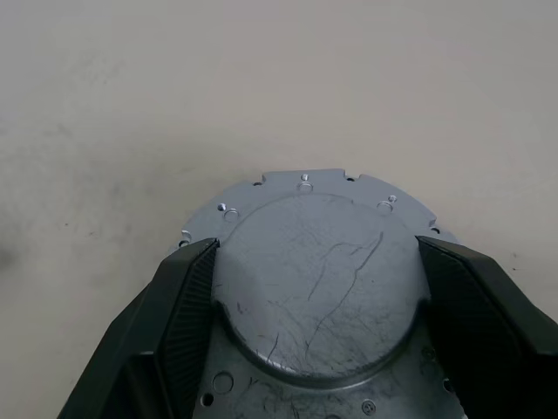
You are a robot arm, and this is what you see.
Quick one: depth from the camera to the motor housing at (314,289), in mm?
approximately 88 mm

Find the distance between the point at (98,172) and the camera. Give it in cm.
approximately 17.3 cm

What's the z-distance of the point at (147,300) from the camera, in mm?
approximately 67 mm

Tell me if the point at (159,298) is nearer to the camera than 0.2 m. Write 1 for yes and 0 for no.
1

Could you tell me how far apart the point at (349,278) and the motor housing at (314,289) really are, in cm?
approximately 1.0 cm

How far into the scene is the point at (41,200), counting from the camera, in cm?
approximately 16.3 cm

